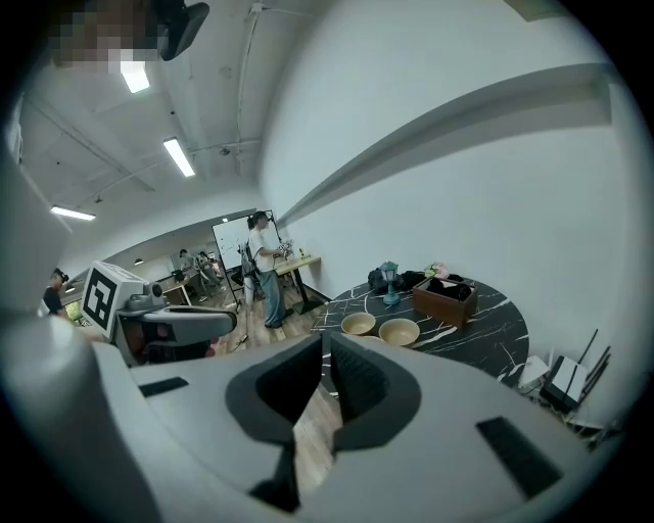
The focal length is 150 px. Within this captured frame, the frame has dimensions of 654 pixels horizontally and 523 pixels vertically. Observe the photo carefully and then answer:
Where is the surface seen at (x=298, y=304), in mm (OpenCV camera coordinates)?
(-435, 716, 2330)

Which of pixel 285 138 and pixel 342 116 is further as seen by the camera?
pixel 285 138

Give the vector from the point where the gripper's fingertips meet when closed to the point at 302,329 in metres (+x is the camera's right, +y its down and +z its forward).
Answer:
(-0.281, 0.800, 1.653)

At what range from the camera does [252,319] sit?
225.0 cm

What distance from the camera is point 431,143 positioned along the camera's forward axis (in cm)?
55.5

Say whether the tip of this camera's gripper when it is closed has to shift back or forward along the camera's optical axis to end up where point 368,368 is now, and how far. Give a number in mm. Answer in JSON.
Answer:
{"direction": "back", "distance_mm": 43}

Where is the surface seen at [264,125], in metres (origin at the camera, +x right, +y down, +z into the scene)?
(-1.066, -2.290, 2.022)

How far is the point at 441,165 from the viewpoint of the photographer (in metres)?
0.560

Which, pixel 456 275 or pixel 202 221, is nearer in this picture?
pixel 456 275

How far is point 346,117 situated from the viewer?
28.77 inches

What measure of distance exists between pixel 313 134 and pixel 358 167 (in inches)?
19.80

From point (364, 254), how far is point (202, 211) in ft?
13.345

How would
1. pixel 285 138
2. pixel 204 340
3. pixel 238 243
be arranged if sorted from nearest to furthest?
pixel 204 340 < pixel 285 138 < pixel 238 243

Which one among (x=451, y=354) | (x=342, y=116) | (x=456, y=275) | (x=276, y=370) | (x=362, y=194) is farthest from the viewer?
(x=362, y=194)

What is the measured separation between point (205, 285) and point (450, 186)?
5.424 m

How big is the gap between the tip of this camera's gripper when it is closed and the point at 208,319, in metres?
0.120

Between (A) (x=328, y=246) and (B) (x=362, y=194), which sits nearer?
(B) (x=362, y=194)

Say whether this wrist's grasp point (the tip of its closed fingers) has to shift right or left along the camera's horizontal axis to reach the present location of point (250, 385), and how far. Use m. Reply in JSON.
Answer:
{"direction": "left", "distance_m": 0.020}

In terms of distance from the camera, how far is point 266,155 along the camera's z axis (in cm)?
238.4

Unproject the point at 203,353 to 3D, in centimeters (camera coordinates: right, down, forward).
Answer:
(-15.5, 12.0, 14.5)

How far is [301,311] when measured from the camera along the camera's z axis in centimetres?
214.6

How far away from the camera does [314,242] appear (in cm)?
205.0

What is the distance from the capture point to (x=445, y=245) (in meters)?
0.672

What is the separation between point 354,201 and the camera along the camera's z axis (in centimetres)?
117.3

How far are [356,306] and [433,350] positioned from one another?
38.0cm

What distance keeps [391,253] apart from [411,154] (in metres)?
0.619

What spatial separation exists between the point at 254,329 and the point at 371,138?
7.952 feet
